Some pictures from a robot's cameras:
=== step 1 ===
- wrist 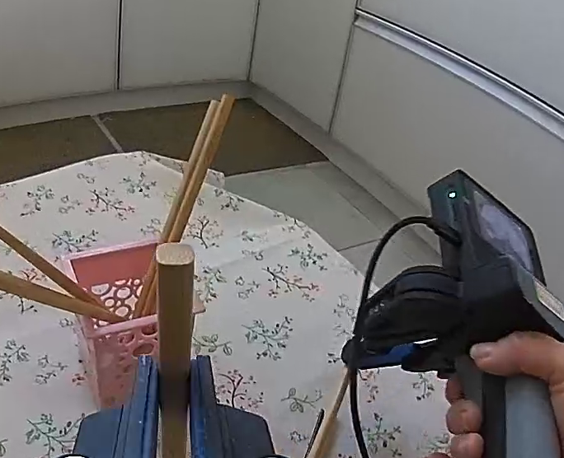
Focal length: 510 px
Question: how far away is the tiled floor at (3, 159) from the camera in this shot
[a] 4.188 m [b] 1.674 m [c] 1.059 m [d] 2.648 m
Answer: c

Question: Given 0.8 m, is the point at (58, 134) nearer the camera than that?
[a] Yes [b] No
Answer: b

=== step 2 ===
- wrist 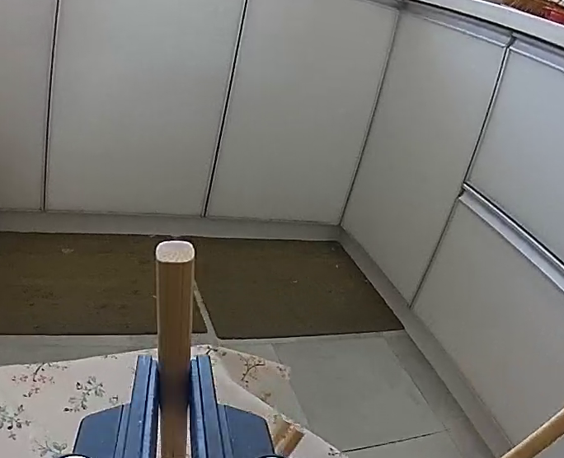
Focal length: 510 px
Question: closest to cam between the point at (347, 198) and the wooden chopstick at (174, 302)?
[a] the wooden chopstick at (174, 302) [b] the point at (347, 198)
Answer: a

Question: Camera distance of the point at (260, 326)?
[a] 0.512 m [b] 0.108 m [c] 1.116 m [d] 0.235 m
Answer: c

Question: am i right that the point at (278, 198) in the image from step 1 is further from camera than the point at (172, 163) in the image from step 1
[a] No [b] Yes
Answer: b

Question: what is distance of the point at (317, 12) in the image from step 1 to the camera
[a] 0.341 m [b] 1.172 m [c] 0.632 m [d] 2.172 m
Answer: b

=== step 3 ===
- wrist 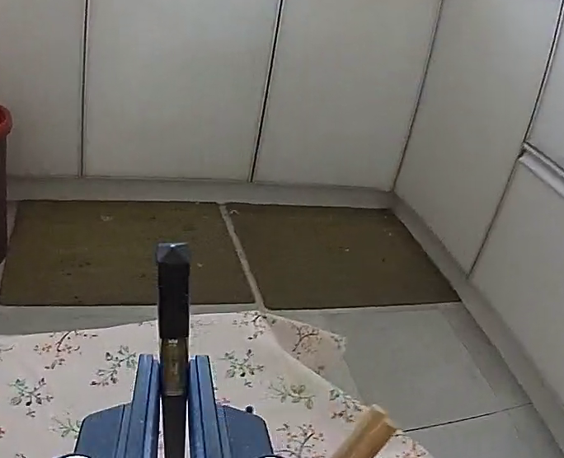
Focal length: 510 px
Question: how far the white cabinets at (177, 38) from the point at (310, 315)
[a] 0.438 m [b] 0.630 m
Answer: b

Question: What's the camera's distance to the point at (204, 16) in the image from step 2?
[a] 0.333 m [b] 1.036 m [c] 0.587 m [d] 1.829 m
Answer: b

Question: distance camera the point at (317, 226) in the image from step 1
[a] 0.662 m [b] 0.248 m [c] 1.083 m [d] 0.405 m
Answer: c

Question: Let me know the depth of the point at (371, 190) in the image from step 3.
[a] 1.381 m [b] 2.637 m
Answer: a

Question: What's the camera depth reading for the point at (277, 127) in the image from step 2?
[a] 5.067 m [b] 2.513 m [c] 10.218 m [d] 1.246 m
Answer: d

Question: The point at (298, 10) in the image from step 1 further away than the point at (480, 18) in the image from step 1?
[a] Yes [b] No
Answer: a

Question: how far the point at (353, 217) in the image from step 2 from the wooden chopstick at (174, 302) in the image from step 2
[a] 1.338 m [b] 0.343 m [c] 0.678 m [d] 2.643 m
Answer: a

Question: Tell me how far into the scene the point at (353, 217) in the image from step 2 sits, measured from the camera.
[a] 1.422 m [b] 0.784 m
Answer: a

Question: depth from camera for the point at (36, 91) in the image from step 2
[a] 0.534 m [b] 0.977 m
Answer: b

